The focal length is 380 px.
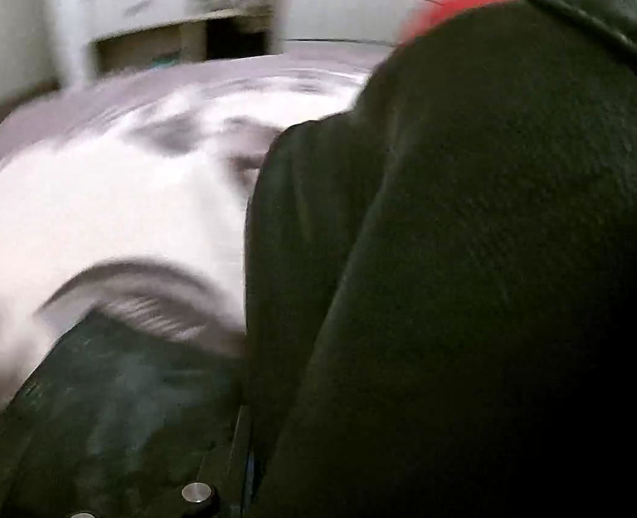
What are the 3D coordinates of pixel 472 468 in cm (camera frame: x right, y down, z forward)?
(2.5, 3.1, 4.8)

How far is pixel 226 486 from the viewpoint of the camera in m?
0.076

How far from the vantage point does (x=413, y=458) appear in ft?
0.172

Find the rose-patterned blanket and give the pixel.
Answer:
(84, 227)

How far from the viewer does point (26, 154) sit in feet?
1.885

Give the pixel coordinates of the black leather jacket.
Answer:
[491,307]

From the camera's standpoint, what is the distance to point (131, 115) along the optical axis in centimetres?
72.7

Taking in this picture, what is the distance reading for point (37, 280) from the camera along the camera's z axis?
375mm

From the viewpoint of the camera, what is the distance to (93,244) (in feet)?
1.398

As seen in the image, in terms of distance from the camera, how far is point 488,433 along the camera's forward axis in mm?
48

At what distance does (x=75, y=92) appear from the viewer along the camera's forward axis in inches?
33.39

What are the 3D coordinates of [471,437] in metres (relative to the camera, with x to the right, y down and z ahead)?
(0.024, 0.026, 0.049)
